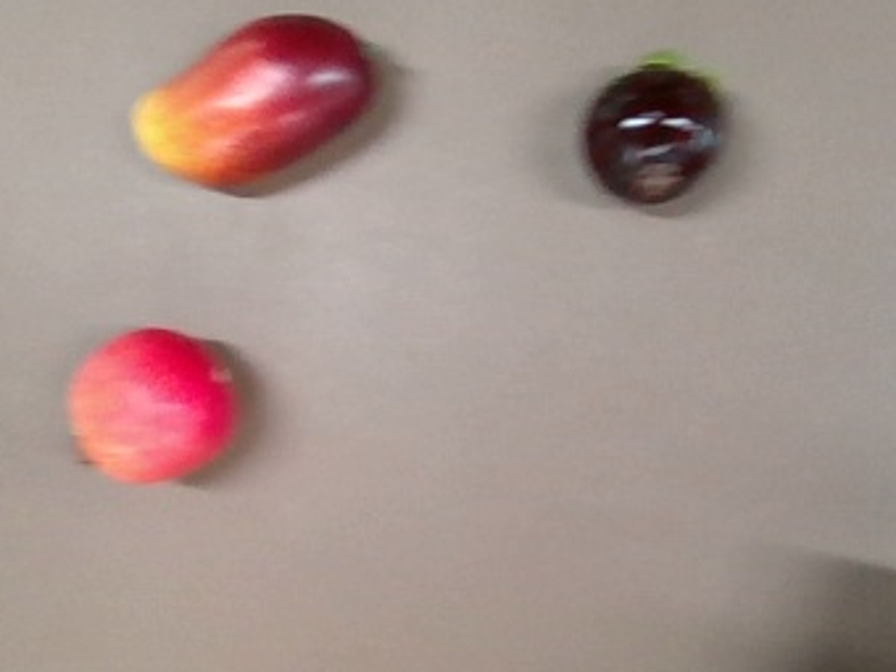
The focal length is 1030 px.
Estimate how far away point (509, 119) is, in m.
0.493
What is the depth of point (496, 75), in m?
0.493
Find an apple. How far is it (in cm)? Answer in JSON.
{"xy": [148, 396], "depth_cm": 48.1}
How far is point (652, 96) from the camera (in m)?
0.427
